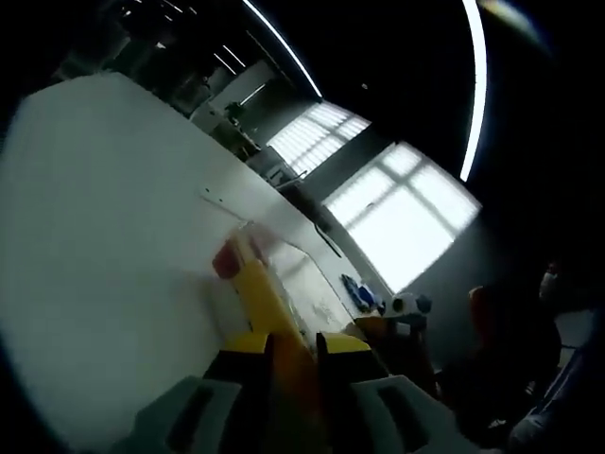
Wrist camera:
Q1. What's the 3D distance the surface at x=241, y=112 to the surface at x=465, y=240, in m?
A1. Roughly 4.25 m.

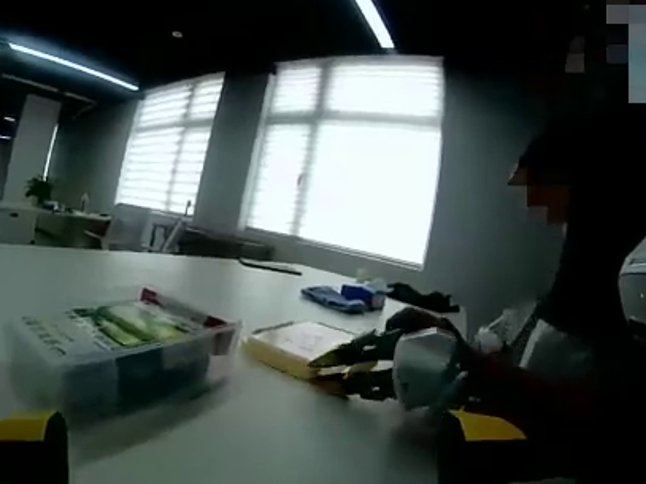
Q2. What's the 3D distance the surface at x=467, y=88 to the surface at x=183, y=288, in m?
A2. Roughly 2.57 m.

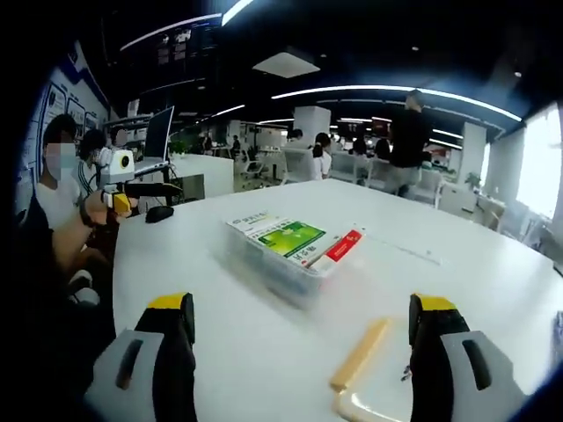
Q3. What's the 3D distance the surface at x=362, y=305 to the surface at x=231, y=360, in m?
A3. Roughly 0.20 m.

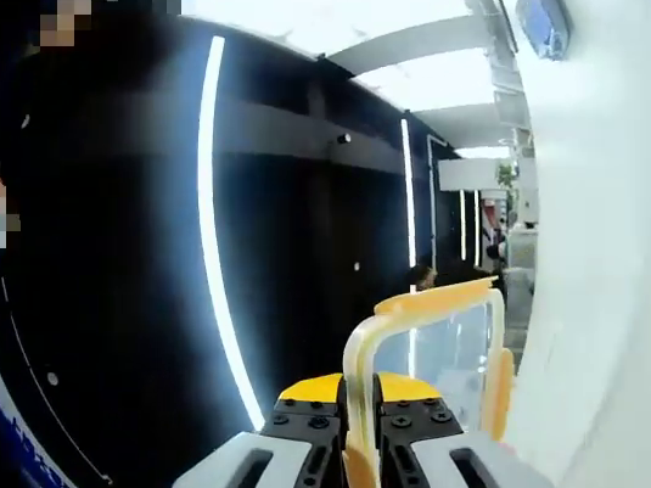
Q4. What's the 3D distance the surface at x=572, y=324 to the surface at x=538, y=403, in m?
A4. Roughly 0.23 m.

